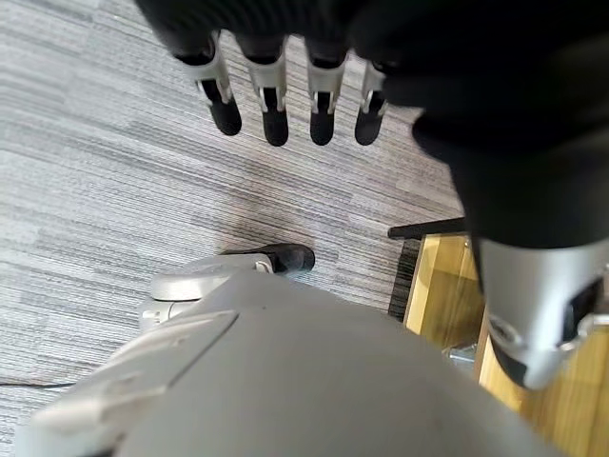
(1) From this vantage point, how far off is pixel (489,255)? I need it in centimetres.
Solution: 6.8 cm.
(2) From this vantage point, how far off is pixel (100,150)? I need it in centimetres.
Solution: 52.2 cm.
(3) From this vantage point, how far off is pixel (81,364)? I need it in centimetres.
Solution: 52.5 cm.
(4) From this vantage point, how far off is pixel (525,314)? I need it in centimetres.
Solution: 7.3 cm.
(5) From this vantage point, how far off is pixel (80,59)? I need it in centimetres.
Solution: 51.2 cm.
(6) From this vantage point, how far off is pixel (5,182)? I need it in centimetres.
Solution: 49.0 cm.
